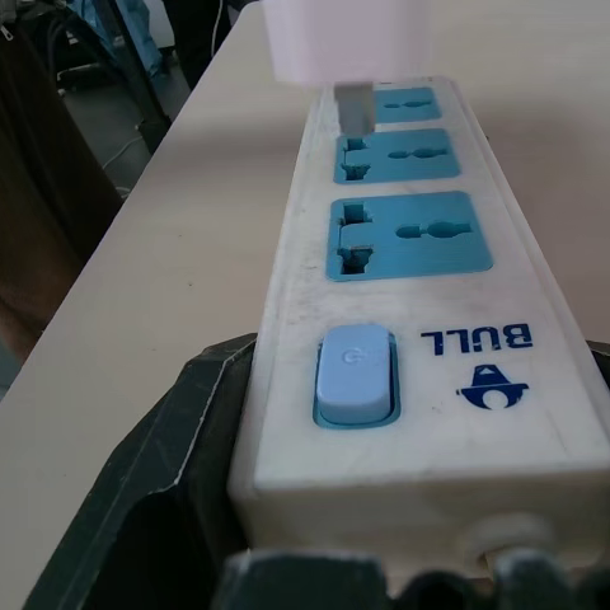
What width must the gripper clear to close on the pale blue switch?
1 cm
Estimate how far from the lens the pale blue switch is.
[A] 7 cm [B] 4 cm [C] 11 cm [D] 17 cm
A
